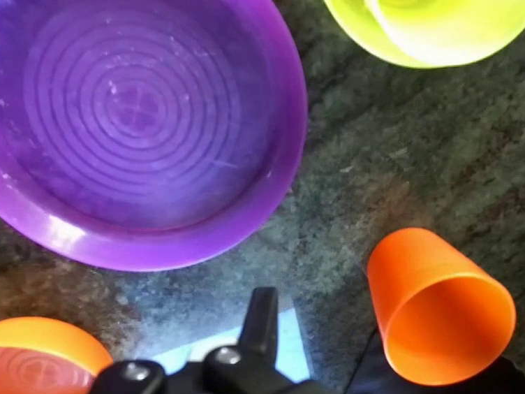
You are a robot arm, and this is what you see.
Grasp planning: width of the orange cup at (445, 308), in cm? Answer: 9.7 cm
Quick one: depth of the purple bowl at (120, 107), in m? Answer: 0.280 m
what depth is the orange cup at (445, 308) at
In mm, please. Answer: 342 mm
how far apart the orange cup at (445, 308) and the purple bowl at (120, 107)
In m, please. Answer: 0.234 m
